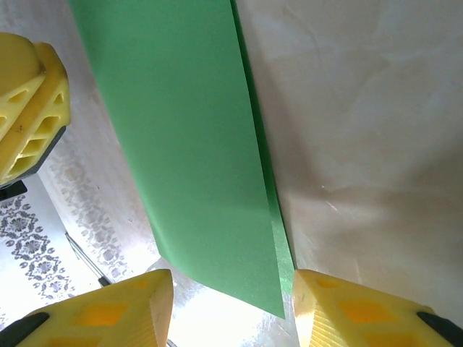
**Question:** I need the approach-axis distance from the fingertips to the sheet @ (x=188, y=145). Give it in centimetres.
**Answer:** 4.4

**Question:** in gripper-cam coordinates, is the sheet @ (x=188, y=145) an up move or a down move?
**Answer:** up

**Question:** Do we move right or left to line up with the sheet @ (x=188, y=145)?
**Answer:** left

